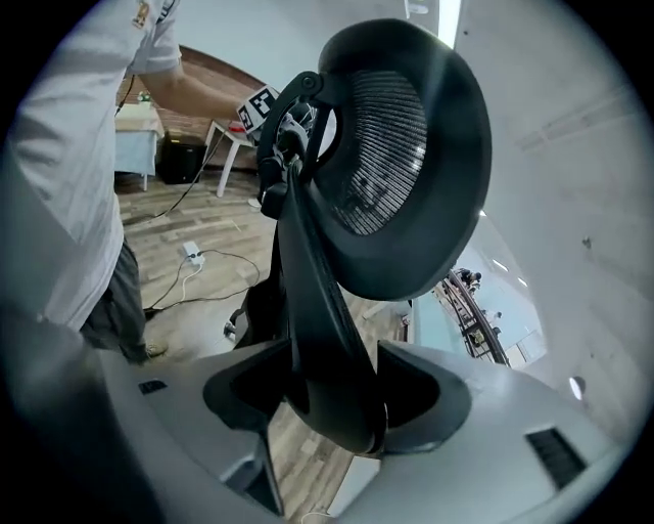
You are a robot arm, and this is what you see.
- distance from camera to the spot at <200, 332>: 96 centimetres
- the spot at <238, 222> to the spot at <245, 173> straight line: 196 centimetres
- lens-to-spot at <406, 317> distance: 268 centimetres
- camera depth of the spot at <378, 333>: 214 centimetres
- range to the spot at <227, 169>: 182 centimetres
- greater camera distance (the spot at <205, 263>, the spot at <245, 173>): the spot at <245, 173>
